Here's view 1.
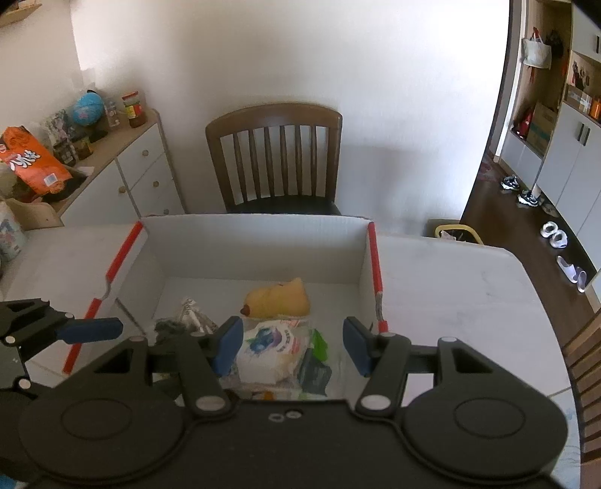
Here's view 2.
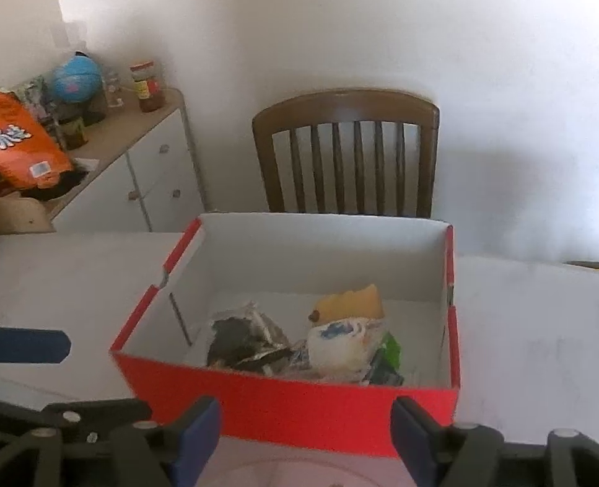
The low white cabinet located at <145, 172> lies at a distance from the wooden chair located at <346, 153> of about 0.508 metres.
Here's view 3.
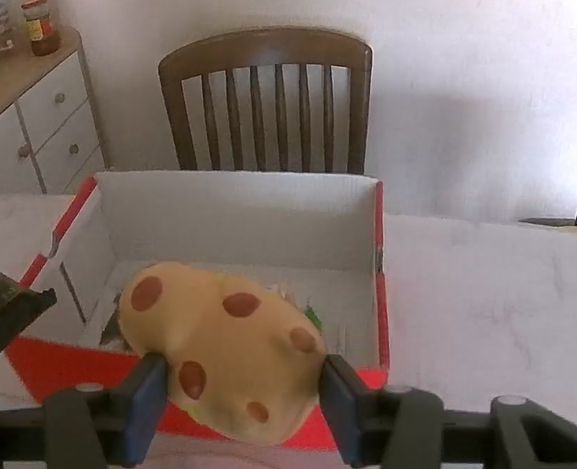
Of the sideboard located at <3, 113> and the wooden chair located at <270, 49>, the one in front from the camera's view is the sideboard.
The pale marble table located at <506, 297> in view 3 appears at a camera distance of 0.486 metres.
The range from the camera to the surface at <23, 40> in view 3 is 1.133 metres.
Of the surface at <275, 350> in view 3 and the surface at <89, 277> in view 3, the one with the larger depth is the surface at <89, 277> in view 3.
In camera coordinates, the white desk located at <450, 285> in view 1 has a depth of 0.350 metres.
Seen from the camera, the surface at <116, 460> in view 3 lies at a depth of 0.090 metres.
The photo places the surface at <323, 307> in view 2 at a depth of 0.467 metres.
